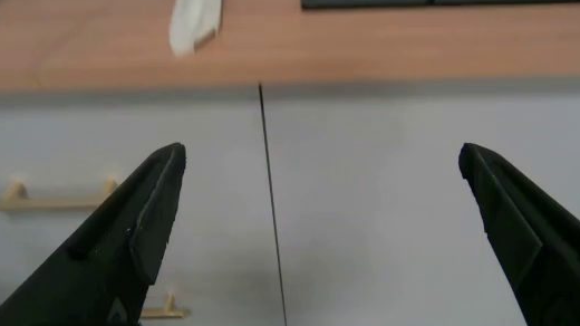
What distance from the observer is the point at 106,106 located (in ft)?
1.00

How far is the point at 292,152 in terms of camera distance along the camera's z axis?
347 millimetres

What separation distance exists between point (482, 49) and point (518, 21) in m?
0.07

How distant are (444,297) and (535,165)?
306 mm

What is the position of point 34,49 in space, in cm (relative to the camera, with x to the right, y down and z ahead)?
(-19.8, -8.8, 28.9)

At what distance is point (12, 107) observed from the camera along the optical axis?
0.30 metres

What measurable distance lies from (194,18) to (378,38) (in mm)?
150

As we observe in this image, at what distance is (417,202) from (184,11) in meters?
0.30

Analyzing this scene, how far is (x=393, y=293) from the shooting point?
57.3cm

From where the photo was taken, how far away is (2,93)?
11.49 inches

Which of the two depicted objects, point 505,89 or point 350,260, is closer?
point 505,89

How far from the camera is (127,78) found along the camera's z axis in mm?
275

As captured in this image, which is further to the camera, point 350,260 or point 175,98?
point 350,260

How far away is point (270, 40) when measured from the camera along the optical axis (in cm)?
29.3

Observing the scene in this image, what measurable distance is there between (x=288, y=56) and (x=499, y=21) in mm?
195

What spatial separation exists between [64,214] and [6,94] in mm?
160

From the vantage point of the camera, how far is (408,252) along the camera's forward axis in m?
0.49

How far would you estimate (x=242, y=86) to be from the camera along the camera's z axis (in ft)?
0.96

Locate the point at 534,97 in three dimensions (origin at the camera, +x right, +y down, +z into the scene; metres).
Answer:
(0.210, -0.056, 0.308)

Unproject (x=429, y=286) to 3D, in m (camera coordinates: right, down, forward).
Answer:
(0.216, 0.190, 0.561)
